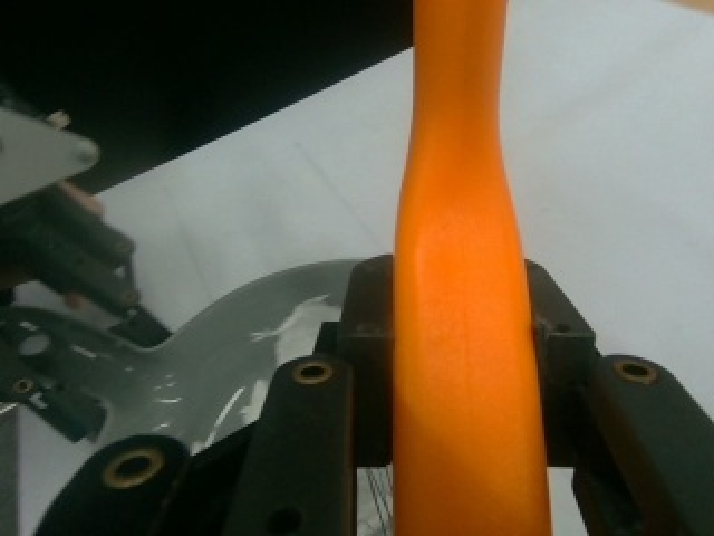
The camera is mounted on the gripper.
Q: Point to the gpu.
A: gpu not found
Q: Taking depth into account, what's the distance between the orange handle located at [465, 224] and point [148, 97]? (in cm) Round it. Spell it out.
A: thirty-five centimetres
